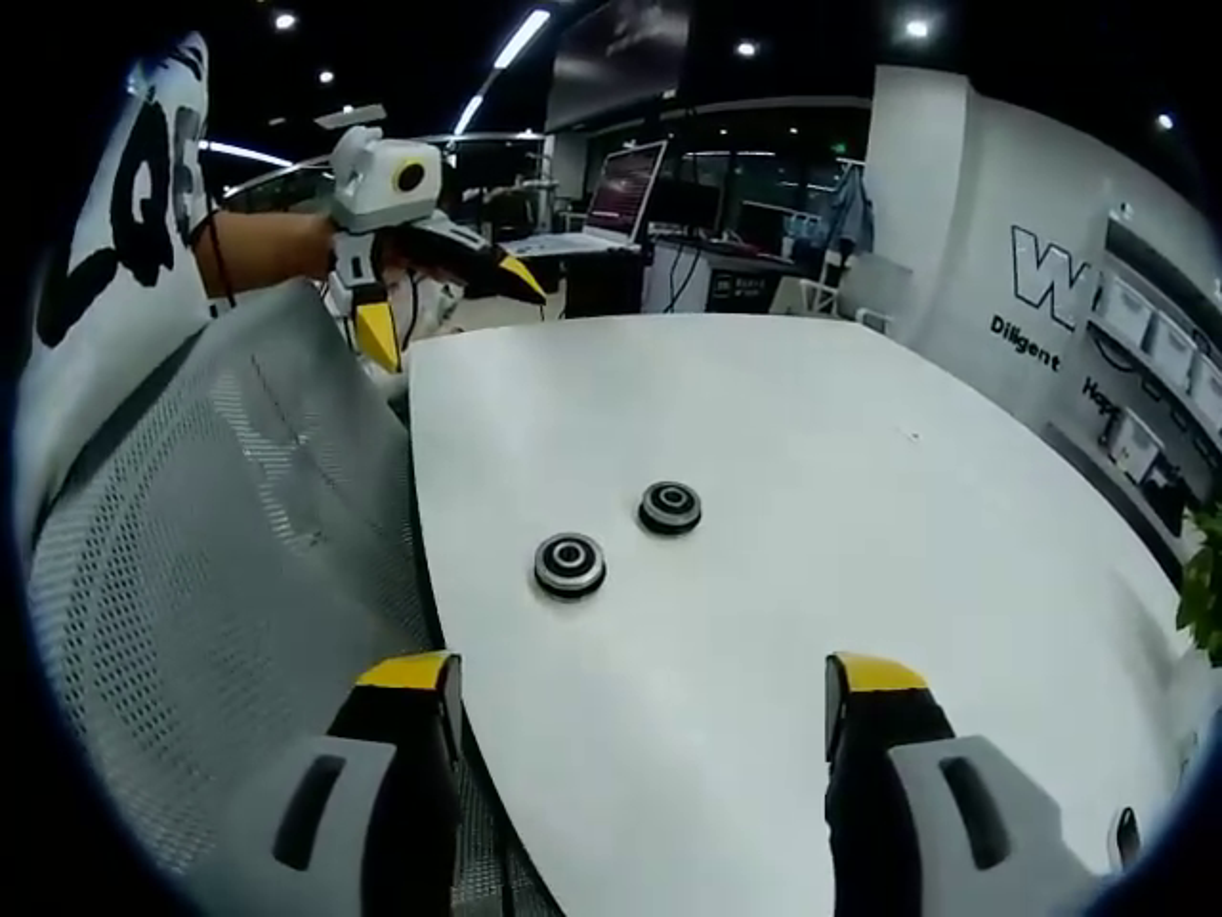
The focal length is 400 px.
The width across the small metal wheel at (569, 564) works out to 4 centimetres.
